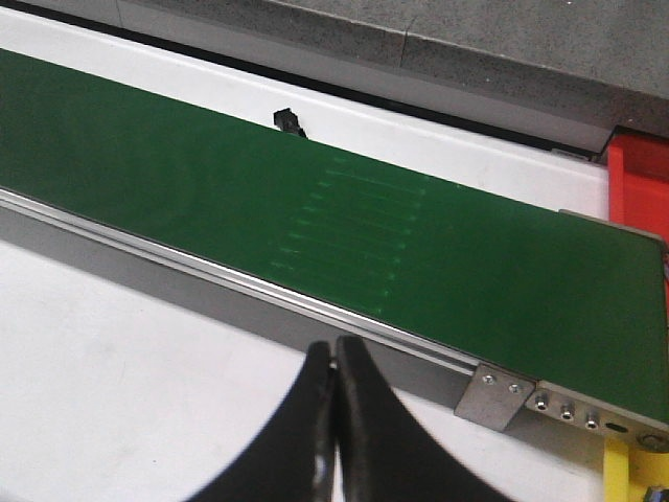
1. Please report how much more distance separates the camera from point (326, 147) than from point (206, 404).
~7.8 centimetres
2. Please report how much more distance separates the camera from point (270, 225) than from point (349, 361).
~26.4 centimetres
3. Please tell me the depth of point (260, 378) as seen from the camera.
~36.2 centimetres
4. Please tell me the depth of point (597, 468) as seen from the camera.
~33.7 centimetres
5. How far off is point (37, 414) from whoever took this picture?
~33.7 centimetres
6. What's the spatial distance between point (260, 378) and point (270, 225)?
~10.7 centimetres
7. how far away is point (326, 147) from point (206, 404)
~21.7 centimetres
